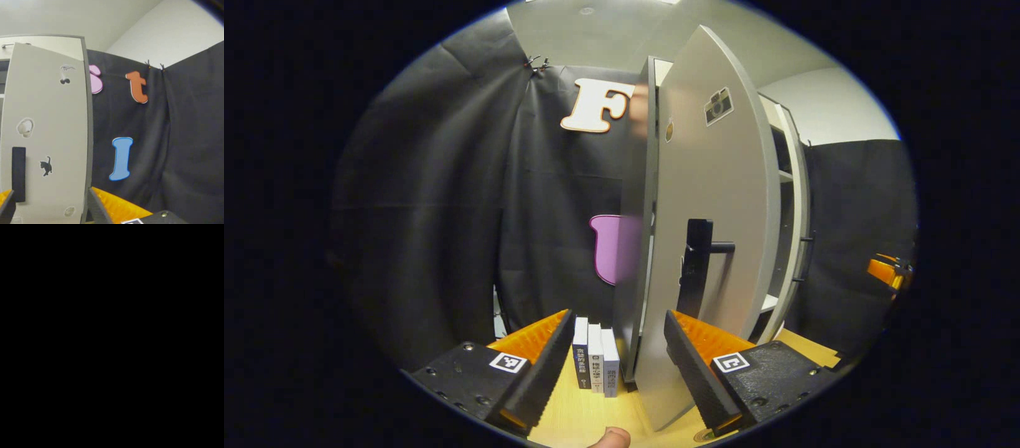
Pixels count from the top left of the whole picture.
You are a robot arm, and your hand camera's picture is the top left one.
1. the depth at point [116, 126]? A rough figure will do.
Roughly 922 mm from the viewpoint.
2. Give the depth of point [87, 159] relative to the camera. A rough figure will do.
Around 420 mm.
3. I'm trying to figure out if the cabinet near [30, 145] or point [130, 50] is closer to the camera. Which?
The cabinet near [30, 145] is the nearer one.
